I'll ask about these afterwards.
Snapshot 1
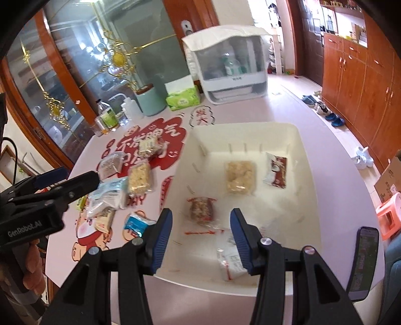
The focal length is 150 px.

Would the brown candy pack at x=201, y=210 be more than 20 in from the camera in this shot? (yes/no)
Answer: no
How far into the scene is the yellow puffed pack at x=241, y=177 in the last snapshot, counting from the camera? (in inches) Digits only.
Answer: 12.0
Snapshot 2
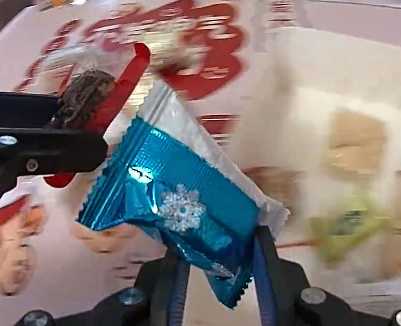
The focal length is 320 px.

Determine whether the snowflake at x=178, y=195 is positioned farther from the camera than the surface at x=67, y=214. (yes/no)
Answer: no
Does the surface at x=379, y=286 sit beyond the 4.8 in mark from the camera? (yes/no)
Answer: yes
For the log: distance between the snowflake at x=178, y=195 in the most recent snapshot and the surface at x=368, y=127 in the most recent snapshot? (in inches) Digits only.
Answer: 10.7
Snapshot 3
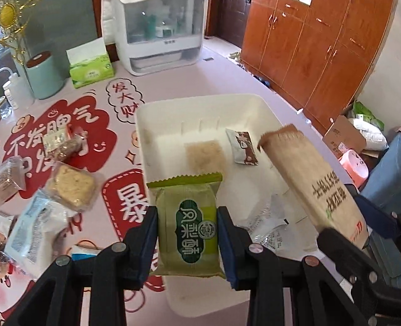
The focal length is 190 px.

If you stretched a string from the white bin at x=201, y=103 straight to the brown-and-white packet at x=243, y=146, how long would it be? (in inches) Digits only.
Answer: 4.5
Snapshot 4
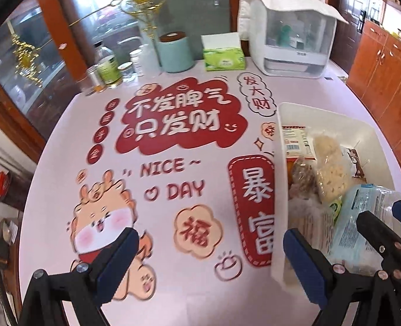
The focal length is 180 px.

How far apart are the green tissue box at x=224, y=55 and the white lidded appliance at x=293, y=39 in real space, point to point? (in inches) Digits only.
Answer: 8.7
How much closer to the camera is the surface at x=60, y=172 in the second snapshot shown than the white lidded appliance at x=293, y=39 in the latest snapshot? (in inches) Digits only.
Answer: 10.6
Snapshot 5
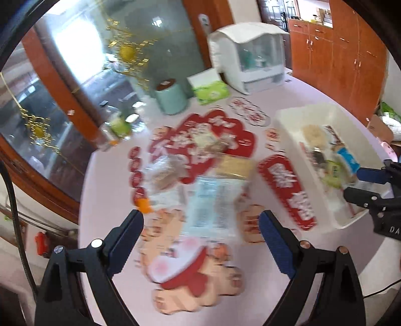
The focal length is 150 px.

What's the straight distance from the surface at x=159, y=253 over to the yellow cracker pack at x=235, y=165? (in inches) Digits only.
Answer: 10.8
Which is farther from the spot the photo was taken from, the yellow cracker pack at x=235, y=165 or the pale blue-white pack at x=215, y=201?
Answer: yellow cracker pack
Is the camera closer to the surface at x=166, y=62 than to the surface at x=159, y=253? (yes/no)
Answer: no
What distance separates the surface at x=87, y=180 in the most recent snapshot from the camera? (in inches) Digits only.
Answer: 22.0
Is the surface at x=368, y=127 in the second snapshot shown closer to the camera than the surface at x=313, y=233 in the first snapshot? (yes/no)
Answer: no
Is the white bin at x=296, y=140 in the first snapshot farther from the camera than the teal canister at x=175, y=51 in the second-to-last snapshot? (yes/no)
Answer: no
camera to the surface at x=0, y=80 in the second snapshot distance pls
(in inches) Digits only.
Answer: 21.1
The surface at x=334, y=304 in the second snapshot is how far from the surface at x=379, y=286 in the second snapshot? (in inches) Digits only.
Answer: 6.1
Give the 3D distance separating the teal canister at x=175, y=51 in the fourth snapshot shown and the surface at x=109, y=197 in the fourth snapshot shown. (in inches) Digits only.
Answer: 18.5
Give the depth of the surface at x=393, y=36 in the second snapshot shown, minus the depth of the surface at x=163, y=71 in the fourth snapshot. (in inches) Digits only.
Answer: -6.6
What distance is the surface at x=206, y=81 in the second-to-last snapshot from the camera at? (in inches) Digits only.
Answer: 19.9
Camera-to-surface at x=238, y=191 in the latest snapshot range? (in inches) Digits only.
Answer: 12.4
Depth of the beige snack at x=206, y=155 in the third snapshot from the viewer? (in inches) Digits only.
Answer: 12.9
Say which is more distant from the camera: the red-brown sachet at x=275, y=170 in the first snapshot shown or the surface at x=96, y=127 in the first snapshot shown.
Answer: surface at x=96, y=127 in the first snapshot shown
